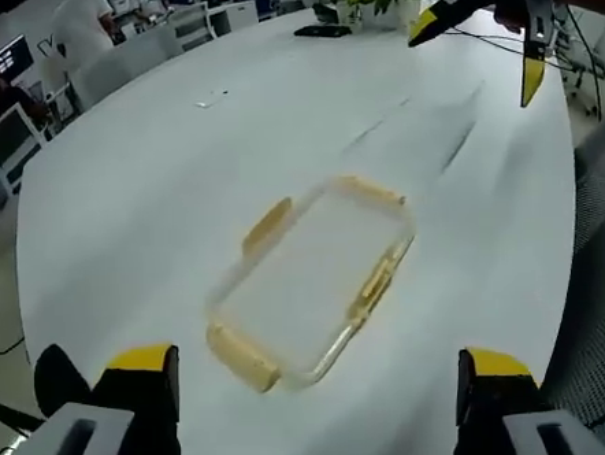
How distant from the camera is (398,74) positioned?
0.456 meters

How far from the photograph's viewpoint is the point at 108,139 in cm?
49.3

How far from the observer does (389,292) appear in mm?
210

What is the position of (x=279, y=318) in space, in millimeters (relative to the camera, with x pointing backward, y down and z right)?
(-210, 68, -17)

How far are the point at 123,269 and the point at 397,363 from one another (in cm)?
27.2

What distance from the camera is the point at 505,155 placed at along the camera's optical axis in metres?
0.285

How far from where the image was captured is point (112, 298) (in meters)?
0.242

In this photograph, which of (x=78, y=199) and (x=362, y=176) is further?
(x=78, y=199)

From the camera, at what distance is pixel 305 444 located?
149mm

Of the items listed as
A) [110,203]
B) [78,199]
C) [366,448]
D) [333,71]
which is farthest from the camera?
[333,71]

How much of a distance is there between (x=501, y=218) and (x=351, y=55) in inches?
19.55

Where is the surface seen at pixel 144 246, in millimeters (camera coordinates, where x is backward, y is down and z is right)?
(-279, 21, -170)

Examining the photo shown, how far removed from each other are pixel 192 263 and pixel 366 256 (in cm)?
15.6

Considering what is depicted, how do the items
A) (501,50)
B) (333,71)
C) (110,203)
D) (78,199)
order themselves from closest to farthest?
(110,203) → (78,199) → (333,71) → (501,50)

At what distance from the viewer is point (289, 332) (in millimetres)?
202

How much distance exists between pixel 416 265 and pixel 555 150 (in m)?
0.302

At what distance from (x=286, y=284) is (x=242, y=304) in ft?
0.128

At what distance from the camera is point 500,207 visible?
239mm

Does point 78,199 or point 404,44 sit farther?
point 404,44

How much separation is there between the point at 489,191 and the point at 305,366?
0.244m

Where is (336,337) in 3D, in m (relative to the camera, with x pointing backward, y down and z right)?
(-0.194, 0.078, 0.023)

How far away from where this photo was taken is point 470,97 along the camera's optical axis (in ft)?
1.254

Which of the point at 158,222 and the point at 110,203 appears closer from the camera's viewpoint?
the point at 158,222
